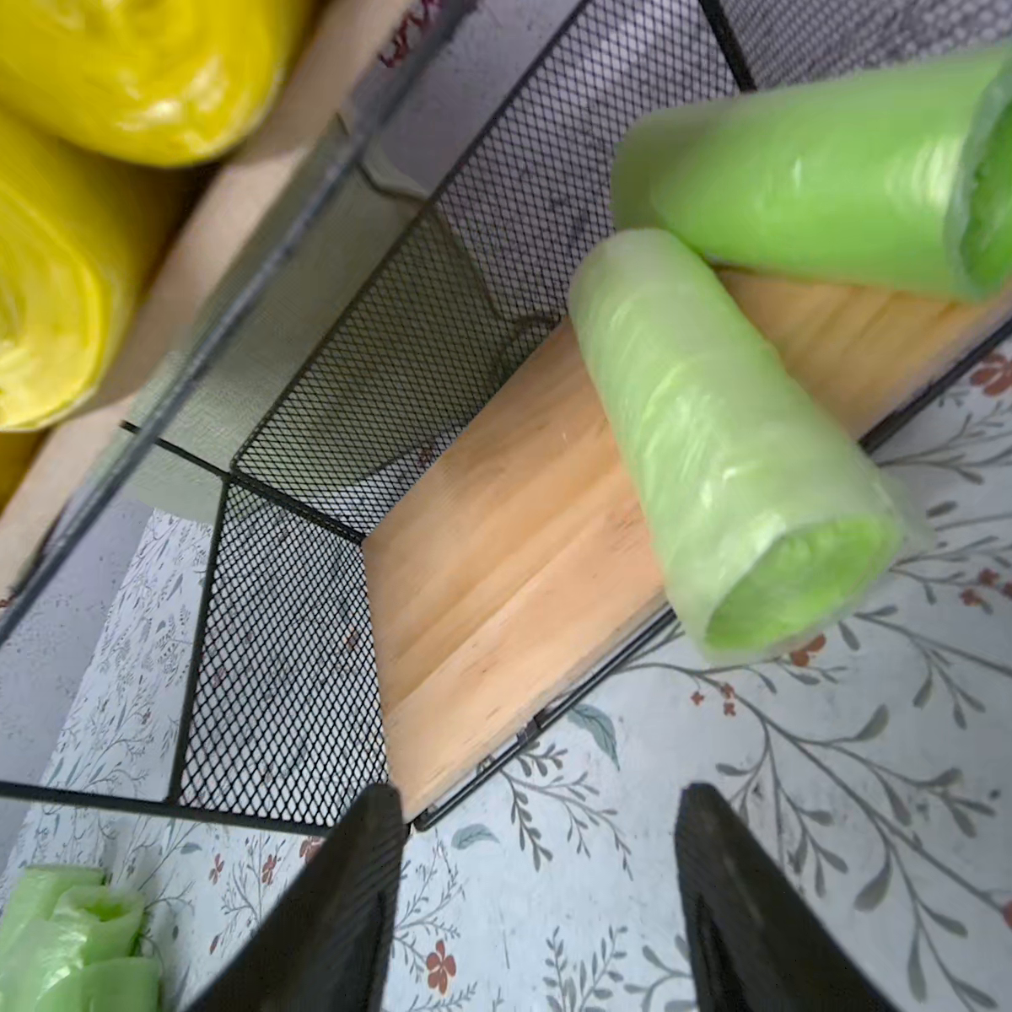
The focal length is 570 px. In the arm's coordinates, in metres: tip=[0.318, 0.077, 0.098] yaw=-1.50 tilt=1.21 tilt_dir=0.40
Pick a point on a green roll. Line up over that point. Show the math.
Green roll: pixel (894, 177)
Going straight down, the gripper lands at: (762, 861)
Gap right in the image ≈ 0.089 m
Gap up in the image ≈ 0.124 m
Image right, in the arm's axes = (cos(yaw), sin(yaw)) = (cos(-1.50), sin(-1.50)) = (0.071, -0.997)
Image up, in the arm's axes = (-sin(yaw), cos(yaw)) = (0.997, 0.071)
Move = gap right × image right + gap up × image up = 0.089 × (0.071, -0.997) + 0.124 × (0.997, 0.071) = (0.130, -0.080) m
New position = tip + move = (0.318, 0.077) + (0.130, -0.080) = (0.448, -0.003) m
Distance to move = √(0.130² + (-0.080)²) = 0.153 m
Already lined up (within 0.02 m)? 0.153 ≥ 0.02, so no
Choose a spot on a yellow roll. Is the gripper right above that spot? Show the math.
Yellow roll: pixel (152, 78)
Going straight down, the gripper lands at: (762, 861)
Gap right in the image ≈ 0.011 m (as if seen from straight overhead; perspective puts the point's pixel left of the landing spot)
Gap up in the image ≈ 0.069 m
Image right, in the arm's axes = (cos(yaw), sin(yaw)) = (cos(-1.50), sin(-1.50)) = (0.071, -0.997)
Image up, in the arm's axes = (-sin(yaw), cos(yaw)) = (0.997, 0.071)
Move = gap right × image right + gap up × image up = 0.011 × (0.071, -0.997) + 0.069 × (0.997, 0.071) = (0.070, -0.006) m
New position = tip + move = (0.318, 0.077) + (0.070, -0.006) = (0.388, 0.071) m
Distance to move = √(0.070² + (-0.006)²) = 0.070 m
Lined up (within 0.02 m)? 0.070 ≥ 0.02, so no
